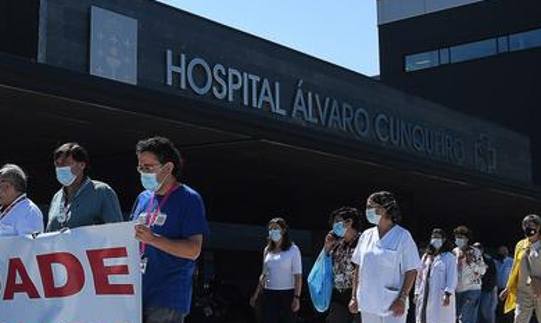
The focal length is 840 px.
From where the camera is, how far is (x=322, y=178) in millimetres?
17889

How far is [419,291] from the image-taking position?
12254mm

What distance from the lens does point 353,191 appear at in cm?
2053

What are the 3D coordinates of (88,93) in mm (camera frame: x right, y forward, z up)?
(-2231, 10372, 831)

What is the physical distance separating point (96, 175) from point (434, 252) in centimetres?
767

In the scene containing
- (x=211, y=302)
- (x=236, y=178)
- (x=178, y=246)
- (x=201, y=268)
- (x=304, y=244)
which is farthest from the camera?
(x=304, y=244)

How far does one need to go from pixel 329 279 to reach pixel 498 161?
1106 inches

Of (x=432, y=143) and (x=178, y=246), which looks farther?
(x=432, y=143)

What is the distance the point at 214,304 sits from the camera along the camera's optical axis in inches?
872

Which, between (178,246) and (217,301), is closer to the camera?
(178,246)

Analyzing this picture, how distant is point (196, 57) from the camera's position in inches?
842

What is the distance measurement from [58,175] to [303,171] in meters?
10.7

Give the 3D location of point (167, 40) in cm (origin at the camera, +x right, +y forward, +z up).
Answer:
(-251, 2060, 293)

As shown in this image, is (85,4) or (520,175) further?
(520,175)

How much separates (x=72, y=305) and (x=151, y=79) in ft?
46.6

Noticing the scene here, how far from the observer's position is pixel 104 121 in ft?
39.3

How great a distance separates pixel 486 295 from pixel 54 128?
8515mm

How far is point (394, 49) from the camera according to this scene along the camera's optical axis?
161ft

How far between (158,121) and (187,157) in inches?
132

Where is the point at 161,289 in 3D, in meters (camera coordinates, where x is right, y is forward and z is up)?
(-0.70, 5.44, -0.82)

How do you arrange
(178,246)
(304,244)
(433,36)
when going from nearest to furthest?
(178,246), (304,244), (433,36)

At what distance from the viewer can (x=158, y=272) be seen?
548 cm

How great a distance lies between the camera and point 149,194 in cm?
576
